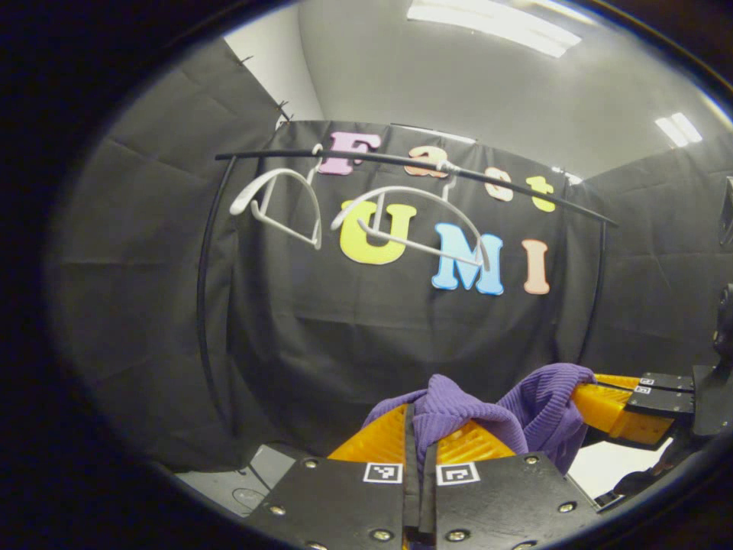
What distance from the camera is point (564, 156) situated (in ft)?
5.689

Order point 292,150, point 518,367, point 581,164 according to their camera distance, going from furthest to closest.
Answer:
point 581,164, point 518,367, point 292,150

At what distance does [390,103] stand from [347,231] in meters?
2.223

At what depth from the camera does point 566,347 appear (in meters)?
0.759

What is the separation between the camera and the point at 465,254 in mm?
942

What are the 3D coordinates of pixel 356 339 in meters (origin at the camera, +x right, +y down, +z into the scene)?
(-0.045, 0.271, 0.881)

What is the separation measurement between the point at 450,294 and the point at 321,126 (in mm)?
1266

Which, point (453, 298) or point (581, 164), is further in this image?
point (581, 164)

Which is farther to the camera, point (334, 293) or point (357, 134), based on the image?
point (357, 134)

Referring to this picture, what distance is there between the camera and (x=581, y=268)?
32.71 inches

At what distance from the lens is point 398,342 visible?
86.3 cm

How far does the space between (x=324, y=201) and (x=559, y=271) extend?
1167 millimetres

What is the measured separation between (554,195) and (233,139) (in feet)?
5.655

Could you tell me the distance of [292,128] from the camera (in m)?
1.173

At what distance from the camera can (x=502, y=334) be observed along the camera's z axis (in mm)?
830

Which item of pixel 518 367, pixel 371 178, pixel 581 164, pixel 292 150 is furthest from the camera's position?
pixel 581 164

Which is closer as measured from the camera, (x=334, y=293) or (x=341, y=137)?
(x=334, y=293)

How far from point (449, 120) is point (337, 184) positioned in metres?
2.026

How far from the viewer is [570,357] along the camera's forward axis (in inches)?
29.41

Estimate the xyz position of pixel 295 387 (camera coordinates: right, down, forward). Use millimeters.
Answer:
(-309, 504, 863)

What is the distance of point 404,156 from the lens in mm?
1108

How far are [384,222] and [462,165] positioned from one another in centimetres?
56.3

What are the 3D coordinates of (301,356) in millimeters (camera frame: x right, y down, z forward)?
(-266, 353, 885)
